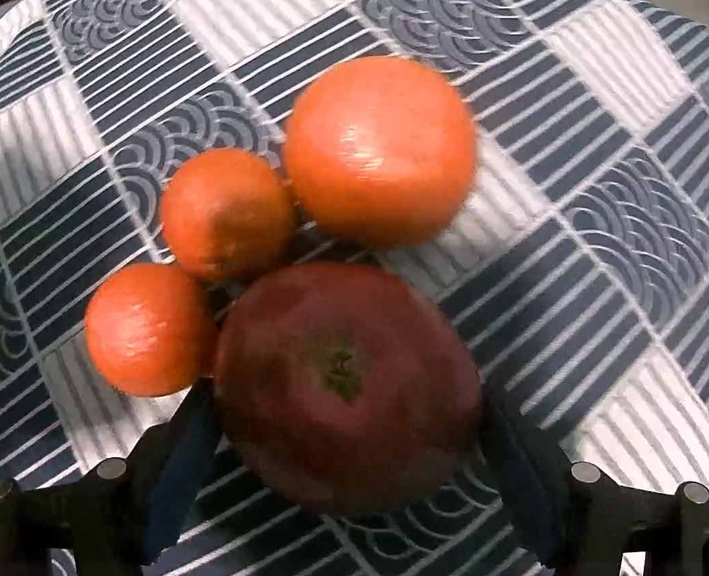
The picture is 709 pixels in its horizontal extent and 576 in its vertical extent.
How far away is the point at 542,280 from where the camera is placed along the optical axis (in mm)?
153

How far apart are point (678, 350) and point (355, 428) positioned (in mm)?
148

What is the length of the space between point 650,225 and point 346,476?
0.169 m

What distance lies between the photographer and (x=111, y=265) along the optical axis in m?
0.156

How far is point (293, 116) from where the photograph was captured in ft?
0.413

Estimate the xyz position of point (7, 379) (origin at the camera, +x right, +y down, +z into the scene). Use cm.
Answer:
(-15.5, 4.2, 13.7)

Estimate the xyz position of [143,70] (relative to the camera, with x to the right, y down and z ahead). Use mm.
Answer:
(-112, -115, 181)

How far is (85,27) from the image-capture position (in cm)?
18.4

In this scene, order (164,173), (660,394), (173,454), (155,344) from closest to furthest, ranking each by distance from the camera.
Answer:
1. (173,454)
2. (155,344)
3. (660,394)
4. (164,173)

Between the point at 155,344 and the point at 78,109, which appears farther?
the point at 78,109

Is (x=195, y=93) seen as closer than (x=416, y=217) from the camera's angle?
No

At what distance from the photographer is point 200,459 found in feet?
0.312

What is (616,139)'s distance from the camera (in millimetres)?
167

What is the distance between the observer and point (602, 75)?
6.78 inches

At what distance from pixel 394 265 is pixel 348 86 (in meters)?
0.068

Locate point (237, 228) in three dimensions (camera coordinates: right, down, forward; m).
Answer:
(-0.035, -0.018, 0.123)

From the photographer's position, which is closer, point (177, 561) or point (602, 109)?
point (177, 561)

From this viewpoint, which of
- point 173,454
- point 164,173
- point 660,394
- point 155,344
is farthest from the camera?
point 164,173

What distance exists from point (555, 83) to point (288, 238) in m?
0.153

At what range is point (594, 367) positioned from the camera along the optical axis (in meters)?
0.141

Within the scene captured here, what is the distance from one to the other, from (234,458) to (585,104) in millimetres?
219

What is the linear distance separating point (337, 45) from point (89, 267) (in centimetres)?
15.5

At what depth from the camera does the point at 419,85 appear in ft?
0.382
